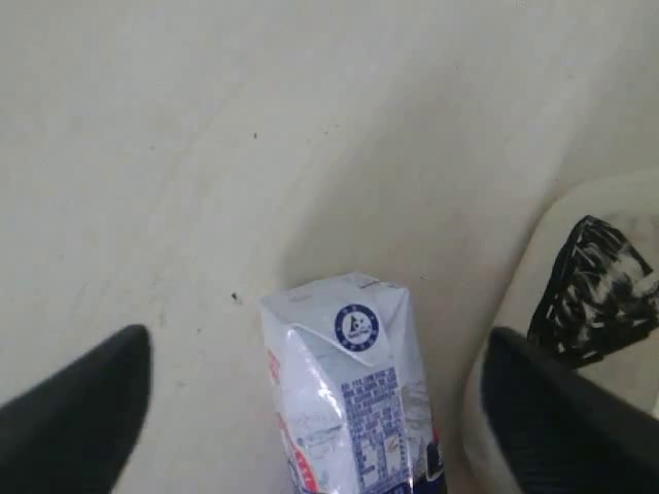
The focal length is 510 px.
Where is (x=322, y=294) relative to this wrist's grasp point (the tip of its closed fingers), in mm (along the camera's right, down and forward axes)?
(-1, -8, 56)

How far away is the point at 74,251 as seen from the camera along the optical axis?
6.96 inches

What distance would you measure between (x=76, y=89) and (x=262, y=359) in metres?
0.118

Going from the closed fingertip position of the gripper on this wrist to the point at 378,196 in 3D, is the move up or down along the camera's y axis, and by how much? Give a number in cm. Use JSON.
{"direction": "up", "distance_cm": 4.4}

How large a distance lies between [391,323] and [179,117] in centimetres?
10.6

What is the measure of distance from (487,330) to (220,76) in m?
0.156

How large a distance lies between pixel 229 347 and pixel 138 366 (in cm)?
8.6

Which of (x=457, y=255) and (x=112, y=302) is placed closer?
(x=112, y=302)

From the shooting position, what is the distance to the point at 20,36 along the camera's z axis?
6.78 inches

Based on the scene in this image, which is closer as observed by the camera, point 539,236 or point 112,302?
point 112,302

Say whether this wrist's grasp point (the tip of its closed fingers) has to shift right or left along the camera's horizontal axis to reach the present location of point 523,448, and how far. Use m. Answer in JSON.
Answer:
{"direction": "right", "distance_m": 0.039}

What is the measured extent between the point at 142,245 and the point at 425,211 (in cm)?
11.5

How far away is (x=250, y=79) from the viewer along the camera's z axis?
7.69 inches

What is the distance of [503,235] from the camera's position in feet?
0.752

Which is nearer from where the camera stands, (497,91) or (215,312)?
(215,312)

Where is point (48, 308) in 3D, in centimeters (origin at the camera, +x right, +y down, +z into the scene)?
(-9.5, 2.8, 17.4)

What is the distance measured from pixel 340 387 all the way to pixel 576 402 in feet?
0.277

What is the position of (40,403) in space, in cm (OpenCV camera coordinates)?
(-4.5, 2.8, 8.1)

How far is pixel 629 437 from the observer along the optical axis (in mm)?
74

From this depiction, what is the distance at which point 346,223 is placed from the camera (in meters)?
0.207

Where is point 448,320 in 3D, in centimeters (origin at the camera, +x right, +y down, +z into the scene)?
(5.2, 4.1, 22.1)

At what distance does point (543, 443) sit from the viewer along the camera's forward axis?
0.304 ft

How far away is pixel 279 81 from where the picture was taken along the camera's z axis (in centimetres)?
19.9

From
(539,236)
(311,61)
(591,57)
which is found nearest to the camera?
(311,61)

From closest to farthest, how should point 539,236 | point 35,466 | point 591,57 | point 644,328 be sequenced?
point 35,466 → point 644,328 → point 539,236 → point 591,57

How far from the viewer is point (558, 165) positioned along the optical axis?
23.9cm

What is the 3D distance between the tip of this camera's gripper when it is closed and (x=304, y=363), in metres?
0.041
